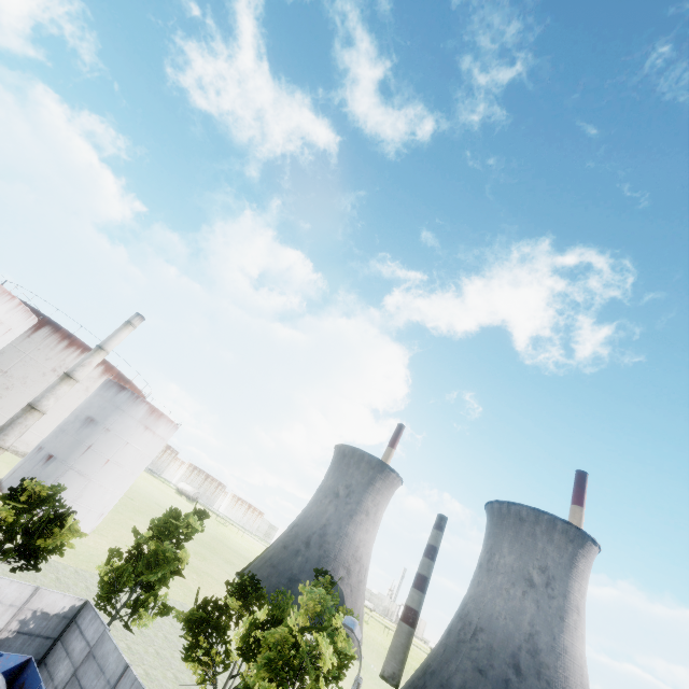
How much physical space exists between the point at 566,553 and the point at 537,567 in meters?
7.24

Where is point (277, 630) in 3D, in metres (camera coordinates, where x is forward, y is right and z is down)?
(15.92, -3.11, 13.21)

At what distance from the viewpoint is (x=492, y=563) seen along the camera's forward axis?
252 ft

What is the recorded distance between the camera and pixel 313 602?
16.4 meters

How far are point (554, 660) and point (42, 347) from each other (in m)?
114

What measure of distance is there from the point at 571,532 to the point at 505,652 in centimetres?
2765

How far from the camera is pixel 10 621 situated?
656 inches

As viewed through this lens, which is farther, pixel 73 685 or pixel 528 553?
pixel 528 553

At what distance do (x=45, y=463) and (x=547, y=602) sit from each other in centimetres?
8910

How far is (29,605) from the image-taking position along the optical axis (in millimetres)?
17250

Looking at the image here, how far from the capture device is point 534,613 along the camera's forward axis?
66875 mm

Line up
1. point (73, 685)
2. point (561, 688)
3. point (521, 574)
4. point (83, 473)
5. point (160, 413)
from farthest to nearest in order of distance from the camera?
1. point (521, 574)
2. point (561, 688)
3. point (160, 413)
4. point (83, 473)
5. point (73, 685)

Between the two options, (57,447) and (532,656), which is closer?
(57,447)

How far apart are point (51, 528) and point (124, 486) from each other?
3353 centimetres

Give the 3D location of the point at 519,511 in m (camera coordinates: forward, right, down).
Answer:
(79.25, 40.24, 38.51)

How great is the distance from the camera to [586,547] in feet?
244

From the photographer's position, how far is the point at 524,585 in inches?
2771

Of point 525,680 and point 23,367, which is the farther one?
point 23,367

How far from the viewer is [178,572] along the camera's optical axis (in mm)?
22359

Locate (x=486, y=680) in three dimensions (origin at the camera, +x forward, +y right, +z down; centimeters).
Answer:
(6069, 2494, 5927)

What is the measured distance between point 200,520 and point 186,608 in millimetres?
28728

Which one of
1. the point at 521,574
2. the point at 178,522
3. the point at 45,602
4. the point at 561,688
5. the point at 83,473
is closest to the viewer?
the point at 45,602

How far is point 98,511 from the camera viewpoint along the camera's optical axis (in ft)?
152
